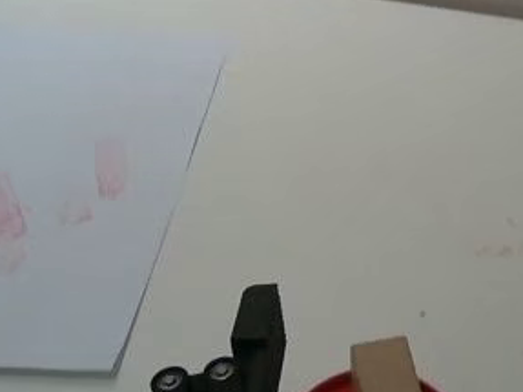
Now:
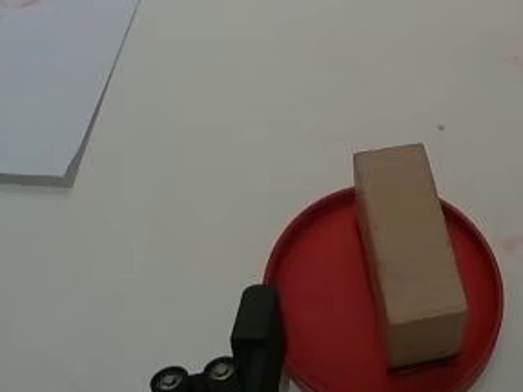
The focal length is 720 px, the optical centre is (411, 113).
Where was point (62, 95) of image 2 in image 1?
[110, 299]
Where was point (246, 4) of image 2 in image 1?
[260, 212]
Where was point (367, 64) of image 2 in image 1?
[360, 260]
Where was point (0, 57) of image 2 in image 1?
[60, 267]
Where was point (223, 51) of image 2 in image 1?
[241, 254]
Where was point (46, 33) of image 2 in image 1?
[96, 245]
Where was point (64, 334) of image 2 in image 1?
out of view
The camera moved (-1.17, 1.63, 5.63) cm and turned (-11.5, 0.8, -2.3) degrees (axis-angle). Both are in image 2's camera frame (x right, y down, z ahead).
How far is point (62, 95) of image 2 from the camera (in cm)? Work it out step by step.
Same point in image 1: (110, 299)
Lens distortion: small
With the camera's turn undone = (110, 299) rotated by (11.5, -0.8, 2.3) degrees = (103, 139)
Parallax in y = 139 - 95 = 44 px
Pixels from centre = 139 - 113 = 26 px
Depth = (focal length * move down - pixels from centre * move ahead) / parallax = (720 * 1.63 - 26 * 5.63) / 44 = (1173.6 - 146.38) / 44 = 1027.22 / 44 = 23.3 cm
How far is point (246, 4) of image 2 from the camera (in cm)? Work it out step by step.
Same point in image 1: (260, 212)
Lens distortion: small
With the camera's turn undone = (260, 212) rotated by (11.5, -0.8, 2.3) degrees = (250, 61)
Parallax in y = 61 - 4 = 57 px
Pixels from centre = 61 - 113 = -52 px
Depth = (focal length * move down - pixels from centre * move ahead) / parallax = (720 * 1.63 - (-52) * 5.63) / 57 = (1173.6 - (-292.76)) / 57 = 1466.36 / 57 = 25.7 cm
